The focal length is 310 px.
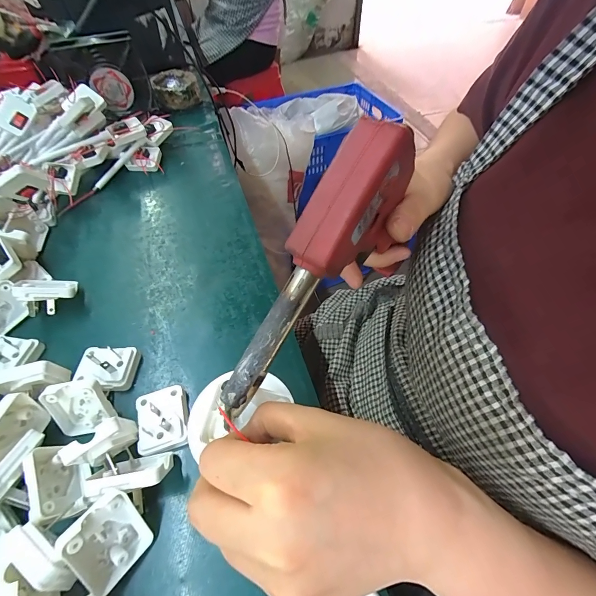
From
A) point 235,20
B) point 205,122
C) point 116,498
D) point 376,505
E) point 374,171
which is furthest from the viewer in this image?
point 235,20

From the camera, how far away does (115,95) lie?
0.496 m

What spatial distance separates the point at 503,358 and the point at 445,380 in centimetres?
4.1

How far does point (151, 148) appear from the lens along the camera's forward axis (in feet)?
1.549

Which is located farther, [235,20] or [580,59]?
[235,20]

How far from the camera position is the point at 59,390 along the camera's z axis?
23.2cm

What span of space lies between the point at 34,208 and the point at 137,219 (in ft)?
0.386

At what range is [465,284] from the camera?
174 mm

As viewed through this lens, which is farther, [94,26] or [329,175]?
[94,26]

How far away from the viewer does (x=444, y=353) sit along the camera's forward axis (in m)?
0.185

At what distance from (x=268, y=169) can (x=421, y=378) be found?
0.802 metres

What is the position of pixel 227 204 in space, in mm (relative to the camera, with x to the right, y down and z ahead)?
(-95, -126, 425)

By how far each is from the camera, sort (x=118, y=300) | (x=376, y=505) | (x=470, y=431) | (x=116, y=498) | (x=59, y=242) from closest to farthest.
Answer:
(x=376, y=505) < (x=470, y=431) < (x=116, y=498) < (x=118, y=300) < (x=59, y=242)

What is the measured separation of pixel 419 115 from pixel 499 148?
2233 mm

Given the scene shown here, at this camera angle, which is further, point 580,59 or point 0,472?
point 0,472

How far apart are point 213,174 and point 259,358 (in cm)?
39.1

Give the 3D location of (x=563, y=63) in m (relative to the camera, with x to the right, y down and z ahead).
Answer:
(0.140, -0.123, 0.165)

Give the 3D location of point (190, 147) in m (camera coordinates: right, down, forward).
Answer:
(-0.170, -0.238, 0.498)

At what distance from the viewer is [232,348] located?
0.296 m

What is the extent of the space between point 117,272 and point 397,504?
0.350 meters

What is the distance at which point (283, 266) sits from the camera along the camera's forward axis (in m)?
1.067

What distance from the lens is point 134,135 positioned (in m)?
0.453

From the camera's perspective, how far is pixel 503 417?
5.95 inches
